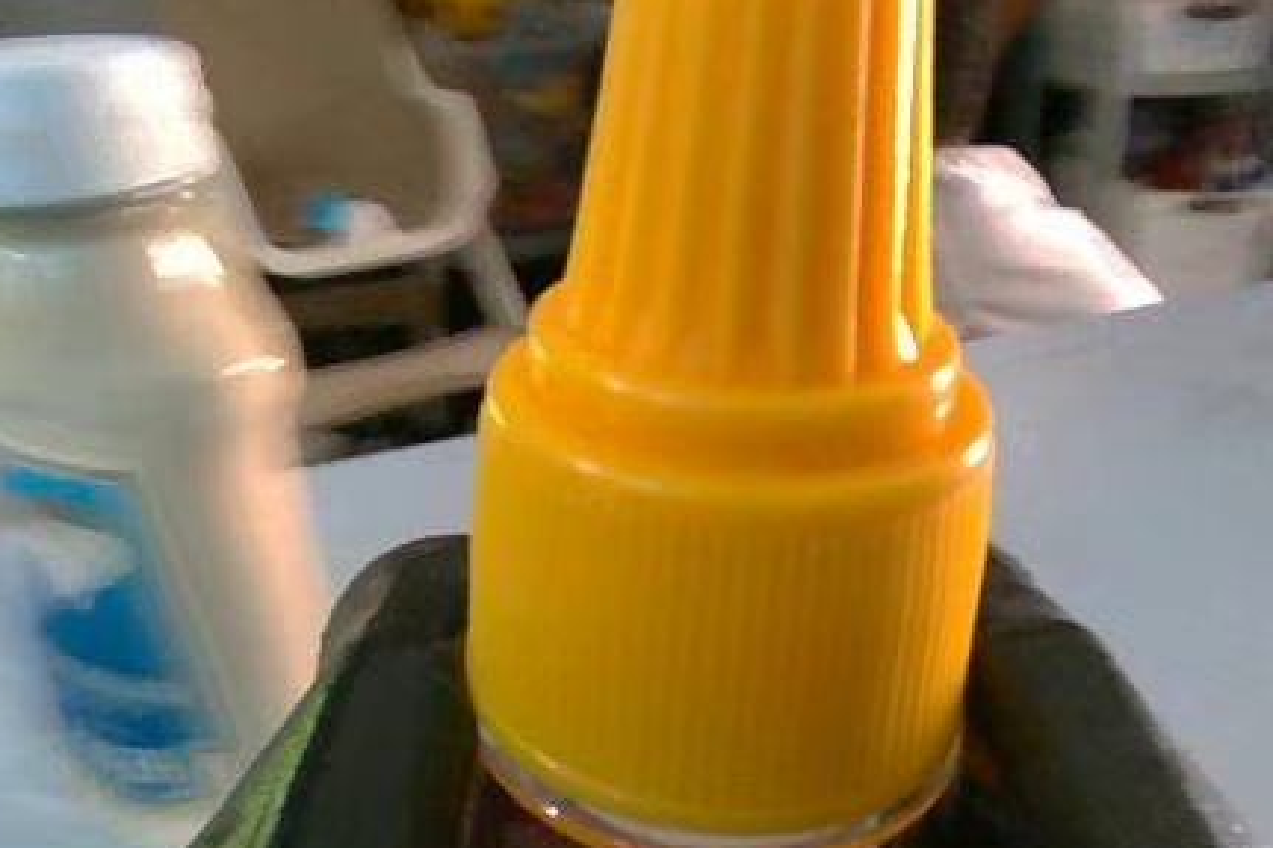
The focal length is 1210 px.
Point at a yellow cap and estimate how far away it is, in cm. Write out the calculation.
Position in the image: (736, 468)
Opposite edges: (532, 320), (956, 342)
Apparent size = sqrt((956 - 532)^2 + (342 - 320)^2) = 425 px
True size: about 2.2 cm
Depth = focal length * true size / apparent size = 1210 * 2.2 / 425 = 6.3 cm
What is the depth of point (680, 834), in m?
0.06
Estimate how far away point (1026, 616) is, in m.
0.07
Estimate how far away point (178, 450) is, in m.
0.19
